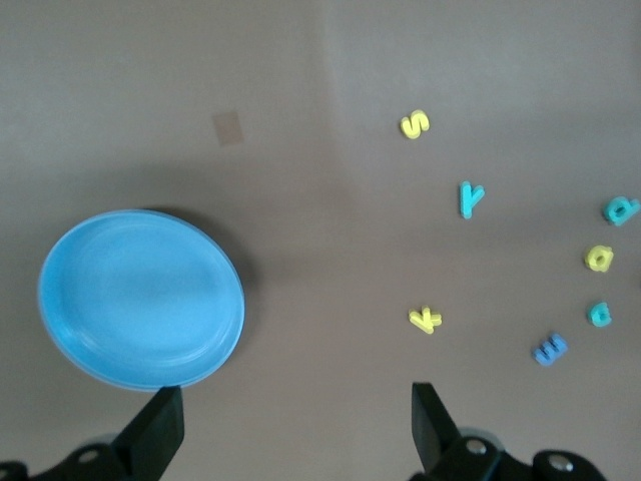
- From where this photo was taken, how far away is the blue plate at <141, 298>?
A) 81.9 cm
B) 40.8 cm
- B
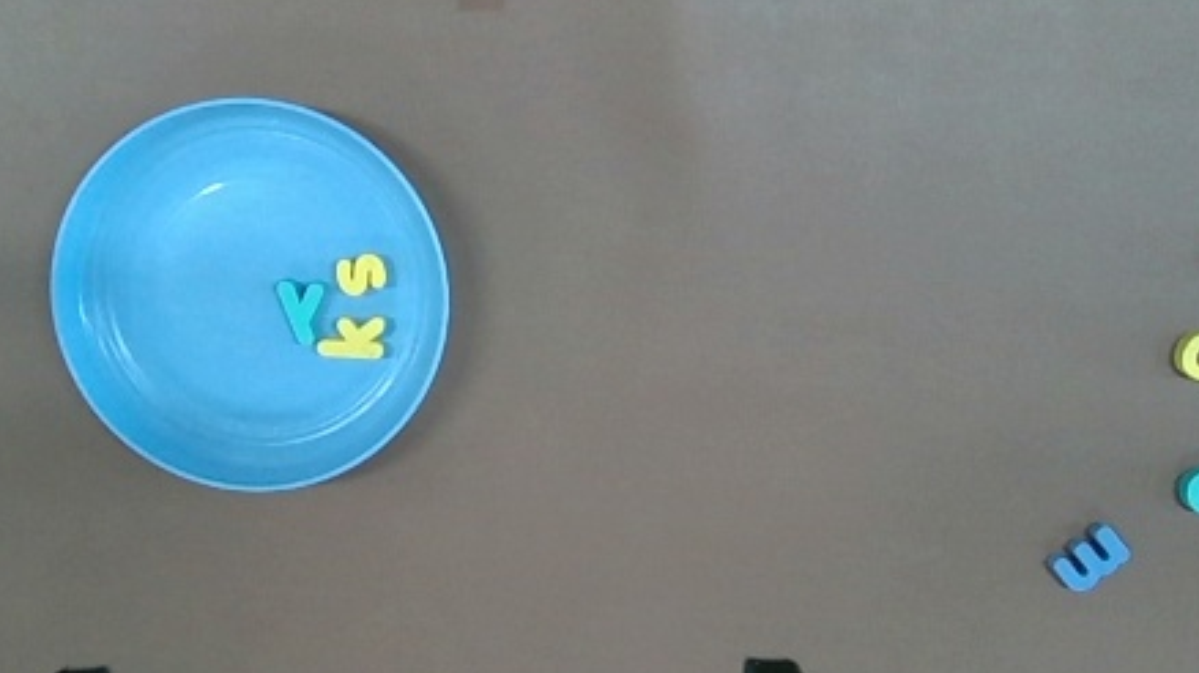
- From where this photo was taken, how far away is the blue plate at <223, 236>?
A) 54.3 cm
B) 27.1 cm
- A
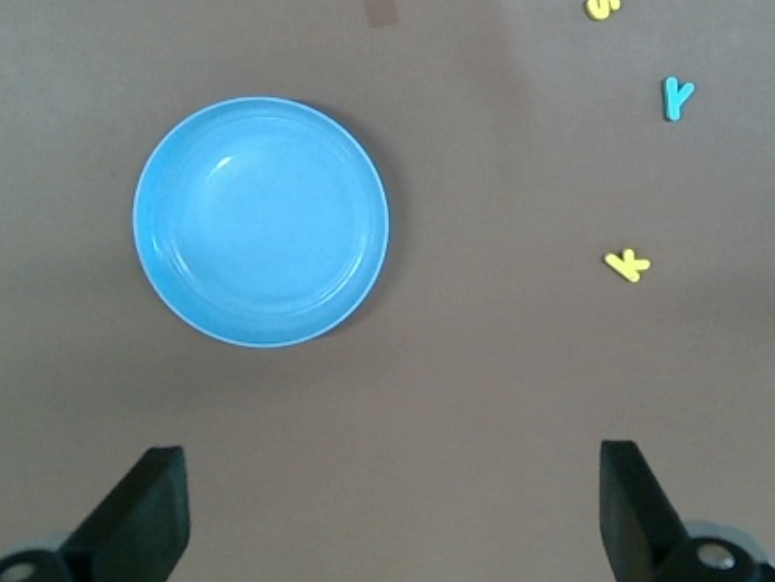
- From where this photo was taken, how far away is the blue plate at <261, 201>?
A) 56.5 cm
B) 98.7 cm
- A
